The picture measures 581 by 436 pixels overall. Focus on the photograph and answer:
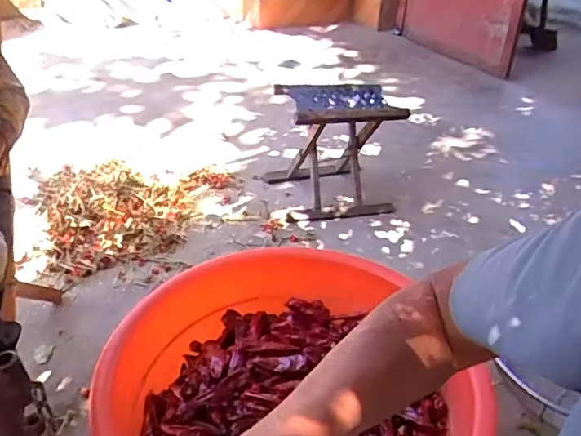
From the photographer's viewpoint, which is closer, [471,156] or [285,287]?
[285,287]

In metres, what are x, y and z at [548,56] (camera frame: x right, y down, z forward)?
(1.191, -0.743, 2.508)

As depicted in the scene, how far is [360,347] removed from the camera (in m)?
0.38

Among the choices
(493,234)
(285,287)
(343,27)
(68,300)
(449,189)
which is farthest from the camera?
(343,27)

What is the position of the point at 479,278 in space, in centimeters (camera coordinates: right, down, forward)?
(13.0, 4.2, 37.5)

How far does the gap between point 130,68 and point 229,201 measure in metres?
1.24

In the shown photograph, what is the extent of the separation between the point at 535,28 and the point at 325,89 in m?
1.49

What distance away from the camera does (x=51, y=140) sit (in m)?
1.92

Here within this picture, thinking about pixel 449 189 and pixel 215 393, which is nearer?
pixel 215 393

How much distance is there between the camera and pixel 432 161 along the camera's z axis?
1777 millimetres

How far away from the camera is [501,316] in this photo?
344 millimetres

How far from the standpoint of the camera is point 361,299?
1.07 meters

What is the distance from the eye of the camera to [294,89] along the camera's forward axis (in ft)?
4.90

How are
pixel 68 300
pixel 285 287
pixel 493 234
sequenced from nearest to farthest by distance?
pixel 285 287, pixel 68 300, pixel 493 234

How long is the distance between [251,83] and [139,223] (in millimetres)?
1125

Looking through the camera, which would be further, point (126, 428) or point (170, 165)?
point (170, 165)

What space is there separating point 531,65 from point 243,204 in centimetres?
158.6

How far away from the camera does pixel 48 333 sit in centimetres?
118.3

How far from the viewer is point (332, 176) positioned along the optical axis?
5.676 feet

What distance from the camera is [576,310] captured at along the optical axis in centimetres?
28.9

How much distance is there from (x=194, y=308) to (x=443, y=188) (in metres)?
0.95

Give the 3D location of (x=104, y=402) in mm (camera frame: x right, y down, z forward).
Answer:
(-258, 257, 757)

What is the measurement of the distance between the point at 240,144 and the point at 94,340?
3.088 ft
